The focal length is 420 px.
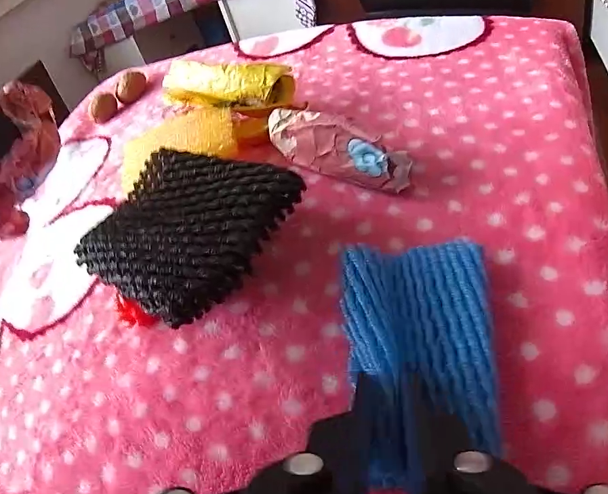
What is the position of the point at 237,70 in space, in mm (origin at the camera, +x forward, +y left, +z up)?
(237, 44, 107)

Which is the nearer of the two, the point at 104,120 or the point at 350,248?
the point at 350,248

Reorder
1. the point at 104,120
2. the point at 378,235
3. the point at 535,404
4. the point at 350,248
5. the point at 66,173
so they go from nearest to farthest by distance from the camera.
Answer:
the point at 535,404 < the point at 350,248 < the point at 378,235 < the point at 66,173 < the point at 104,120

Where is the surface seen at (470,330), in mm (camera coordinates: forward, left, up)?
(121, -52, -26)

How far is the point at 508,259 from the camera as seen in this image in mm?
147

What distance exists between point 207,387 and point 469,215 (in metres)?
0.13

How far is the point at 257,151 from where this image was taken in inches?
10.09

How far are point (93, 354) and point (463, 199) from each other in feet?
0.64

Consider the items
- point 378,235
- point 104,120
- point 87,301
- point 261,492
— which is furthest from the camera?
point 104,120

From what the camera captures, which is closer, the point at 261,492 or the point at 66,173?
the point at 261,492

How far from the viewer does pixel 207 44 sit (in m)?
2.11

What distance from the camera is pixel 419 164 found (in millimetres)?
205

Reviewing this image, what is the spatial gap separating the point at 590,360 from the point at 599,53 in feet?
4.20

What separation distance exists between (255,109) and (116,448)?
0.653ft

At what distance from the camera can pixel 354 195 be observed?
204 millimetres

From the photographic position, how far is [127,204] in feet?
0.64

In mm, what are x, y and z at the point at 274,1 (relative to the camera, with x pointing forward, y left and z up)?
(1378, 151, 919)

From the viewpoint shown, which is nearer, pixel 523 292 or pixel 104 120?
pixel 523 292

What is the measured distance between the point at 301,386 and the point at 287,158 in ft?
0.47

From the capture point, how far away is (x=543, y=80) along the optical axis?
0.703ft

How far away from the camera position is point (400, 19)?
316 mm

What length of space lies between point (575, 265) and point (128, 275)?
174 mm

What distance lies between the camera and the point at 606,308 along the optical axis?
0.11m
